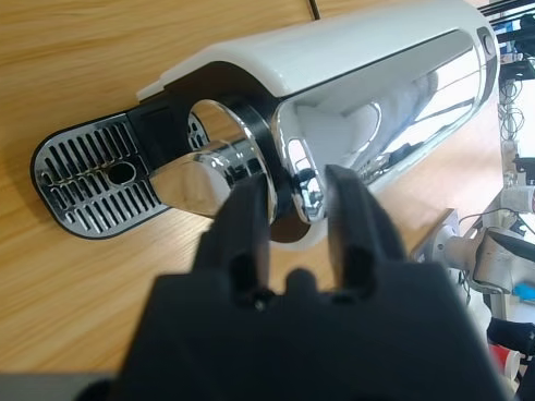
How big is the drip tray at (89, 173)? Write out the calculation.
Actual size ≈ 8.5 cm
Opposite edges: (70, 128), (119, 233)
Size in pixels = √((119 - 70)² + (233 - 128)²) = 116 px
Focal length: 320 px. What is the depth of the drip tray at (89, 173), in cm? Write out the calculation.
Distance = focal length · actual size / size in pixels = 320 · 8.5 / 116 = 23.4 cm
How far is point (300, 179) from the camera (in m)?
0.127
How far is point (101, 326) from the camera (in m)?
0.275
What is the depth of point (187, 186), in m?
0.140
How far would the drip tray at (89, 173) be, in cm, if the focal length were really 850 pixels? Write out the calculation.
Distance = focal length · actual size / size in pixels = 850 · 8.5 / 116 = 62.3 cm
